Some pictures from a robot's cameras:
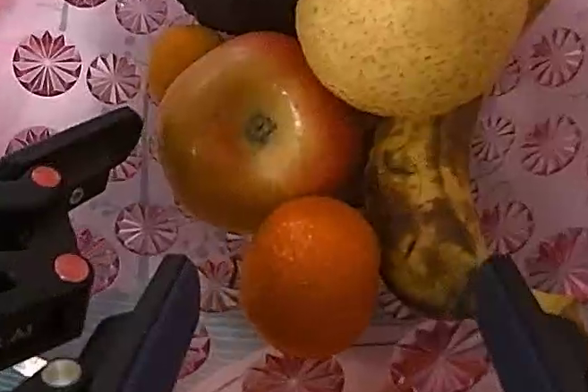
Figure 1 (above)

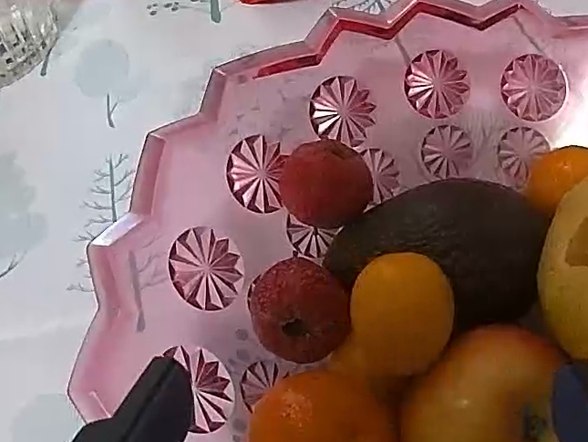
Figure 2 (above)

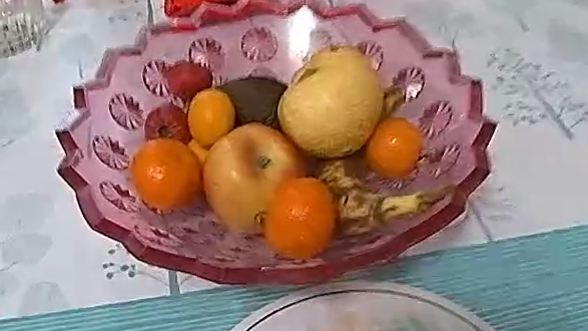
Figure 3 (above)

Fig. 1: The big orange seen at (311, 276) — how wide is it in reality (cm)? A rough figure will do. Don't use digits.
four centimetres
